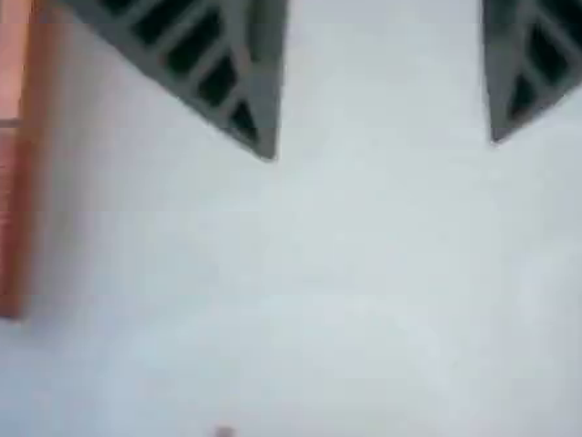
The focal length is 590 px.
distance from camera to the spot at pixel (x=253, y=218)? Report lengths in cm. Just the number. 20.2
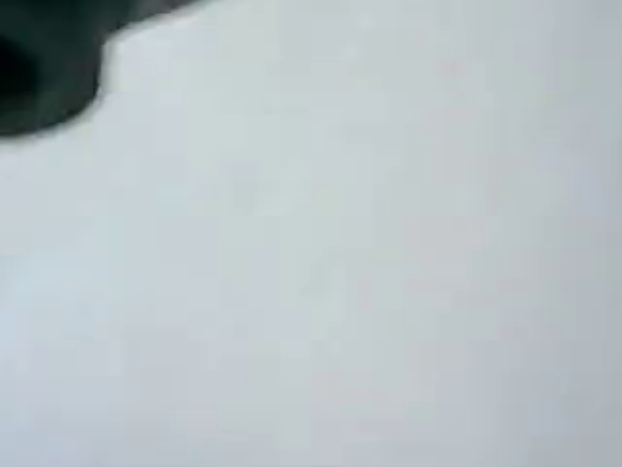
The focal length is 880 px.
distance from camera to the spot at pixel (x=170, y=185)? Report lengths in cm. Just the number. 20.7
